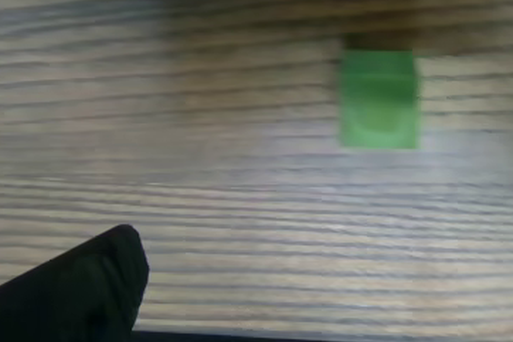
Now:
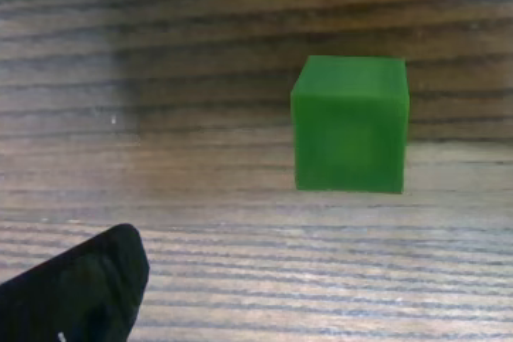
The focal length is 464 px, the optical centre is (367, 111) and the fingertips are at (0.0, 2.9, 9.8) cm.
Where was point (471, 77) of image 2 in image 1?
[464, 64]
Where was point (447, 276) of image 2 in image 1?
[448, 224]
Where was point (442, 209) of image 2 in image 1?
[444, 169]
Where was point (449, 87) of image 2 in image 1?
[449, 73]
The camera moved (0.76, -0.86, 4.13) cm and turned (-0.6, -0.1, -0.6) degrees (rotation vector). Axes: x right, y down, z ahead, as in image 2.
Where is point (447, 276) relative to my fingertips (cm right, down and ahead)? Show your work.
Same point in image 1: (448, 224)
Lens distortion: small
Without the rotation = (448, 224) rotated by (0.6, 0.1, 0.6) degrees = (447, 220)
Disparity in y = 220 − 276 = -56 px
Pixels from centre = 220 − 111 = 109 px
Depth = (focal length × move down − pixels from centre × move ahead) ÷ disparity = (464 × (-0.86) − 109 × 4.13) ÷ (-56) = (-399.04 − 450.17) ÷ (-56) = -849.21 ÷ (-56) = 15.2 cm
Right of the camera = (x − centre x) × depth ÷ focal length = (447 − 367) × 15.2 ÷ 464 = 2.6 cm
Down from the camera = (y − centre y) × depth ÷ focal length = (276 − 111) × 15.2 ÷ 464 = 5.4 cm
From the fingertips = (right, down, depth) − fingertips = (2.6, 5.4, 15.2) − (0.0, 2.9, 9.8) = (2.6, 2.5, 5.4) cm
Would the fingertips close on that exact spot? no
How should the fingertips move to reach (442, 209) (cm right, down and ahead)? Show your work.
Same point in image 1: (444, 169)
Lens distortion: small
Without the rotation = (444, 169) rotated by (0.6, 0.1, 0.6) degrees = (444, 165)
Disparity in y = 165 − 209 = -44 px
Pixels from centre = 165 − 111 = 54 px
Depth = (focal length × move down − pixels from centre × move ahead) ÷ disparity = (464 × (-0.86) − 54 × 4.13) ÷ (-44) = (-399.04 − 223.02) ÷ (-44) = -622.06 ÷ (-44) = 14.1 cm
Right of the camera = (x − centre x) × depth ÷ focal length = (442 − 367) × 14.1 ÷ 464 = 2.3 cm
Down from the camera = (y − centre y) × depth ÷ focal length = (209 − 111) × 14.1 ÷ 464 = 3.0 cm
From the fingertips = (right, down, depth) − fingertips = (2.3, 3.0, 14.1) − (0.0, 2.9, 9.8) = (2.3, 0.1, 4.3) cm
Would the fingertips close on that exact spot? no
